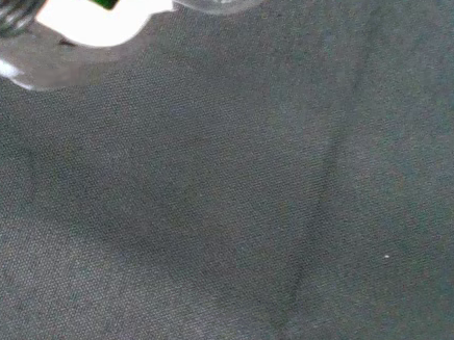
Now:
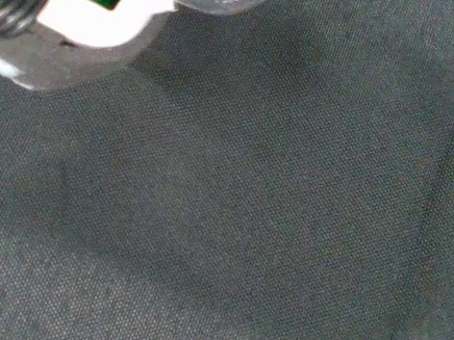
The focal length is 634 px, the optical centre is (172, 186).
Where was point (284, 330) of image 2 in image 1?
[211, 278]
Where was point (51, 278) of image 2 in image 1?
[23, 241]
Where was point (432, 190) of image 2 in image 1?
[329, 166]
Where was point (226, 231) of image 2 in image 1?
[164, 202]
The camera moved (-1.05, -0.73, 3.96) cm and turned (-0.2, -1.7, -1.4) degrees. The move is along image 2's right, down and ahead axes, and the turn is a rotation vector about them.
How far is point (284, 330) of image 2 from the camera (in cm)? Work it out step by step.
Same point in image 1: (211, 278)
Lens distortion: small
With the camera's turn undone = (211, 278) rotated by (0.2, 1.7, 1.4) degrees = (228, 277)
Shift in x = 228 − 284 = -56 px
Pixels from centre = 228 − 172 = 56 px
Depth = (focal length × move right − pixels from centre × move ahead) ÷ shift = (634 × (-1.05) − 56 × 3.96) ÷ (-56) = (-665.7 − 221.76) ÷ (-56) = -887.46 ÷ (-56) = 15.8 cm
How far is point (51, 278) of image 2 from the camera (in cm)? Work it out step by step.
Same point in image 1: (23, 241)
Lens distortion: small
With the camera's turn undone = (23, 241) rotated by (0.2, 1.7, 1.4) degrees = (41, 235)
Shift in y = 235 − 278 = -43 px
Pixels from centre = 235 − 186 = 49 px
Depth = (focal length × move down − pixels from centre × move ahead) ÷ shift = (634 × (-0.73) − 49 × 3.96) ÷ (-43) = (-462.82 − 194.04) ÷ (-43) = -656.86 ÷ (-43) = 15.3 cm
